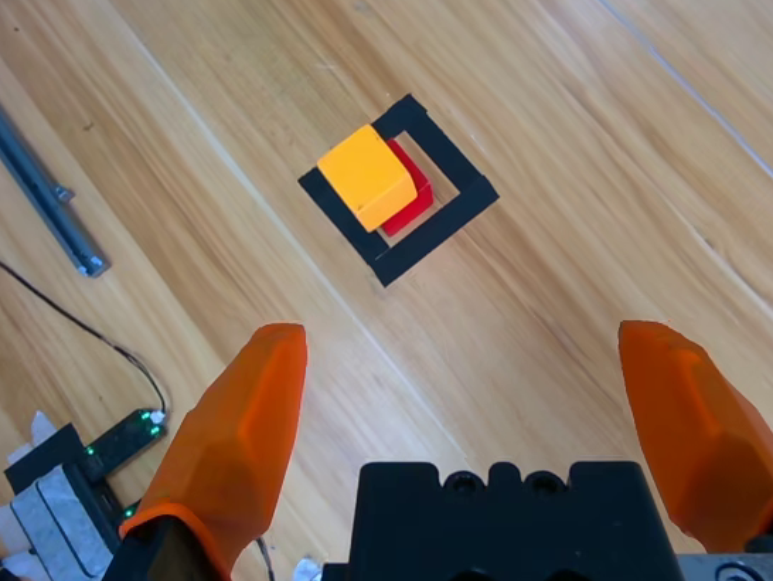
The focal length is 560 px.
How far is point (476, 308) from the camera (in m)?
0.378
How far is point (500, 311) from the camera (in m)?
0.377
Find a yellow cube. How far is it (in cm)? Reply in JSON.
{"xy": [361, 167], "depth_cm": 31.1}
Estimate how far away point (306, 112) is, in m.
0.404
